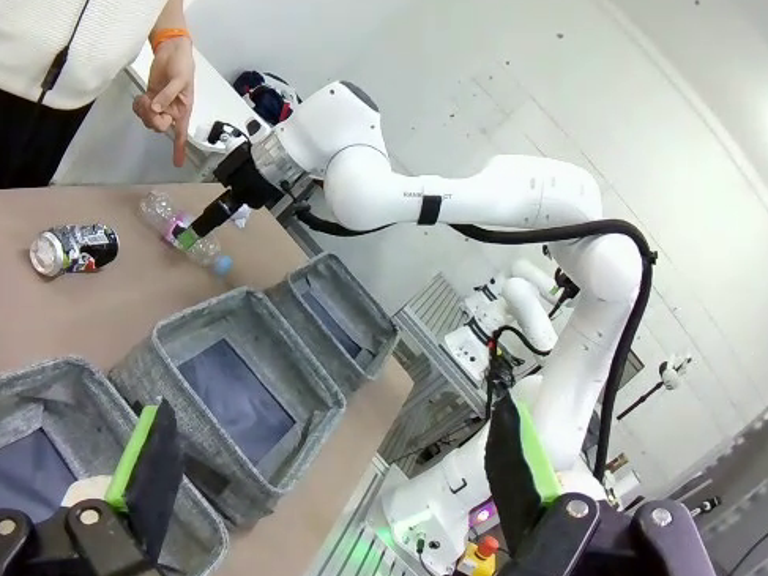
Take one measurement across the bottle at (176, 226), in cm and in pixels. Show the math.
True size ≈ 18.0 cm
Edges: (144, 197), (225, 272)
Size in pixels = √((225 - 144)² + (272 - 197)²) = 110 px
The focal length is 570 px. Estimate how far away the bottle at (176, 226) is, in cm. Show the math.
Depth = focal length × true size / size in pixels = 570 × 18.0 / 110 = 93.3 cm
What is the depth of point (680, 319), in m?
3.172
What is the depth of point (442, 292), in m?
2.731
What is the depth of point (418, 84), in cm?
368.2
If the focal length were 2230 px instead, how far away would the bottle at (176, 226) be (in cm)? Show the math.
Depth = focal length × true size / size in pixels = 2230 × 18.0 / 110 = 364.9 cm
